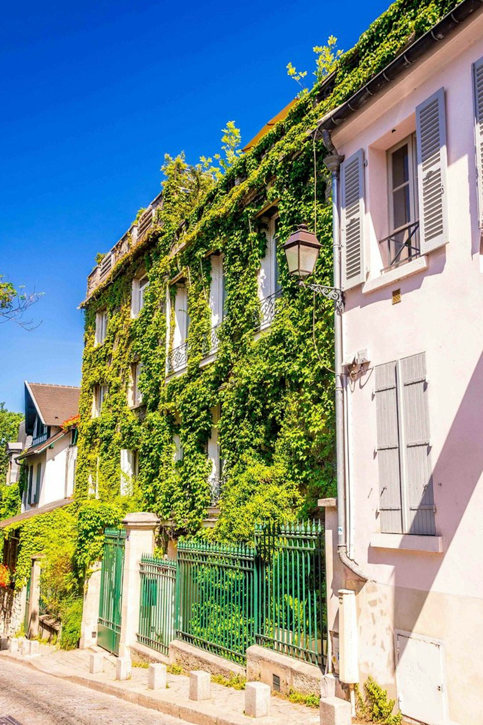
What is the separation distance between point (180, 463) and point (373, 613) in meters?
8.85

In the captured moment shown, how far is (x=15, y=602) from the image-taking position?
27.9 m

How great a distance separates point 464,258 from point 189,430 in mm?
9655

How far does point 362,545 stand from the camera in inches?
324

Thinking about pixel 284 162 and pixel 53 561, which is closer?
pixel 284 162

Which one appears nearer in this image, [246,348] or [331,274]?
[331,274]

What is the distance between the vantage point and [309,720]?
25.5ft

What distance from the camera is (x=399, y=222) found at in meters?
9.05

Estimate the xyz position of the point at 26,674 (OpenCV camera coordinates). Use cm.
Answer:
(-474, 689, 1540)

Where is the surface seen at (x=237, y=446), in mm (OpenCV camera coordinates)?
(-81, 1595, 13323)

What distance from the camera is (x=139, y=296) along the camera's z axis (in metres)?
21.0

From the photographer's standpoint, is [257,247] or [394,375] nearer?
[394,375]

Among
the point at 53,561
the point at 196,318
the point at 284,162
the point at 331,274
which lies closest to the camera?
the point at 331,274

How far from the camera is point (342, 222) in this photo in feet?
31.4

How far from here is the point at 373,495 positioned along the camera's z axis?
817cm

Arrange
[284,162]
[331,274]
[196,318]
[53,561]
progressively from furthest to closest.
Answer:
[53,561] → [196,318] → [284,162] → [331,274]

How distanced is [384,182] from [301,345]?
314 centimetres

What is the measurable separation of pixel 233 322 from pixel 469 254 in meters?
7.36

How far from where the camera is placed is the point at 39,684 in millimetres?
13175

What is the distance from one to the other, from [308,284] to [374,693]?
4.90 m

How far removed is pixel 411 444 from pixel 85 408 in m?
18.3

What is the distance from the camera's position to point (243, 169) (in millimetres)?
14387

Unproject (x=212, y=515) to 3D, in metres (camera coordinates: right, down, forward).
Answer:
(-0.60, 3.21, 14.68)
